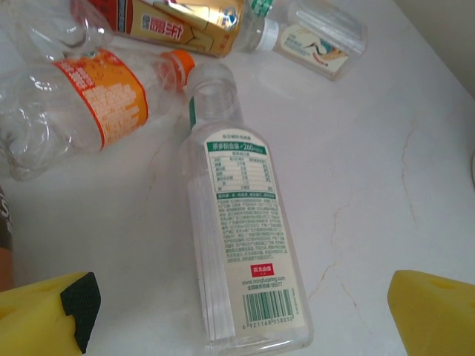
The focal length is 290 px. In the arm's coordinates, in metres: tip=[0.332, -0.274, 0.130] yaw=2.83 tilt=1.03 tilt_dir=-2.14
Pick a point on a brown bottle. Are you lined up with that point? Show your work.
Brown bottle: pixel (5, 222)
Going straight down, the gripper lands at: (201, 304)
Gap right in the image ≈ -0.099 m
Gap up in the image ≈ 0.039 m
Image right, in the arm's axes = (cos(yaw), sin(yaw)) = (cos(2.83), sin(2.83)) = (-0.952, 0.307)
Image up, in the arm's axes = (-sin(yaw), cos(yaw)) = (-0.307, -0.952)
Move = gap right × image right + gap up × image up = -0.099 × (-0.952, 0.307) + 0.039 × (-0.307, -0.952) = (0.082, -0.068) m
New position = tip + move = (0.332, -0.274) + (0.082, -0.068) = (0.414, -0.342) m
Length of the move = √(0.082² + (-0.068)²) = 0.107 m
Lined up (within 0.02 m)? 0.107 ≥ 0.02, so no
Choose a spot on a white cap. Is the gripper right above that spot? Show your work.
White cap: pixel (269, 37)
Going straight down, the gripper lands at: (201, 304)
Gap right in the image ≈ 0.057 m
Gap up in the image ≈ 0.242 m
Image right, in the arm's axes = (cos(yaw), sin(yaw)) = (cos(2.83), sin(2.83)) = (-0.952, 0.307)
Image up, in the arm's axes = (-sin(yaw), cos(yaw)) = (-0.307, -0.952)
Move = gap right × image right + gap up × image up = 0.057 × (-0.952, 0.307) + 0.242 × (-0.307, -0.952) = (-0.129, -0.213) m
New position = tip + move = (0.332, -0.274) + (-0.129, -0.213) = (0.203, -0.487) m
Length of the move = √((-0.129)² + (-0.213)²) = 0.249 m
Lined up (within 0.02 m)? 0.249 ≥ 0.02, so no
